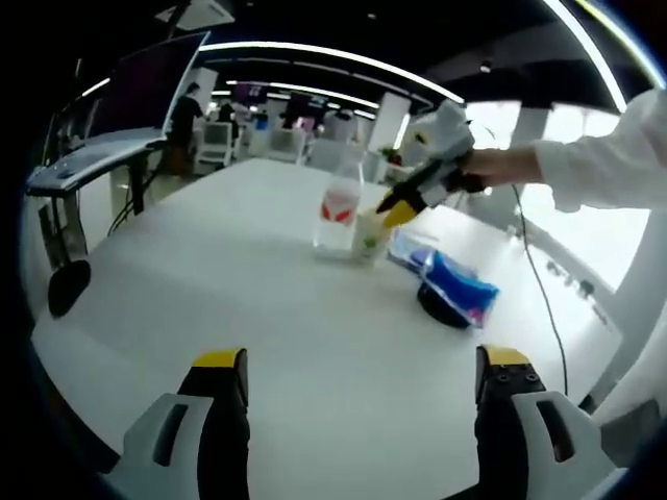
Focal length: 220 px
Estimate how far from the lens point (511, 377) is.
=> 6.5 cm.
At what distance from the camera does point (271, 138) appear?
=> 218.6 cm.
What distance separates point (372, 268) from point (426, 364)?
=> 18.8 cm.
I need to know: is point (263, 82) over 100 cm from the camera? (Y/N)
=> Y.
